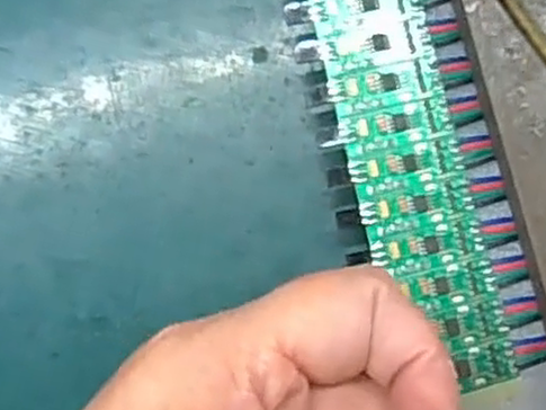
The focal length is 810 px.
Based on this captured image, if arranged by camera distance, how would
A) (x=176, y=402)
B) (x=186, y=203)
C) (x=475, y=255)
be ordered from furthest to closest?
1. (x=186, y=203)
2. (x=475, y=255)
3. (x=176, y=402)

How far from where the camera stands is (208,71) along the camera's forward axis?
0.828ft

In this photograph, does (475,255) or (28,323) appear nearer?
(475,255)

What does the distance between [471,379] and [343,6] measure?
0.370 ft

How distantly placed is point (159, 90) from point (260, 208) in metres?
0.05

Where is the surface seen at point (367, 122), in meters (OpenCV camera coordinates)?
(0.027, -0.024, 0.229)

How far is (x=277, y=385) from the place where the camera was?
0.16 meters

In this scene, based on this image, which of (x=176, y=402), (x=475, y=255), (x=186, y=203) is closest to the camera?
(x=176, y=402)

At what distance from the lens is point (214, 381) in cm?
15.9

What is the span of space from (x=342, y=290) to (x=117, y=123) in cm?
11.2

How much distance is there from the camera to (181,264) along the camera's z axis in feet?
0.82

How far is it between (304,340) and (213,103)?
0.351 ft

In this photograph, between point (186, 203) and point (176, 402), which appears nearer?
point (176, 402)

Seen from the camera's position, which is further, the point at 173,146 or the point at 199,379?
the point at 173,146

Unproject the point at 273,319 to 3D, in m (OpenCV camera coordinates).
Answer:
(0.000, 0.023, 0.166)

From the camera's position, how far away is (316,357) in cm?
16.7

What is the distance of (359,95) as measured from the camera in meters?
0.23

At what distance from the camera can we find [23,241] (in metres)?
0.26

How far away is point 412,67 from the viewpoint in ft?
0.76

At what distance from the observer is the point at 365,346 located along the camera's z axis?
0.17 m

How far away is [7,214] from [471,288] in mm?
141

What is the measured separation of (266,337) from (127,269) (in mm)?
98

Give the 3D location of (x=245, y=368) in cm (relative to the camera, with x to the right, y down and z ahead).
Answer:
(-0.5, 3.2, 16.1)
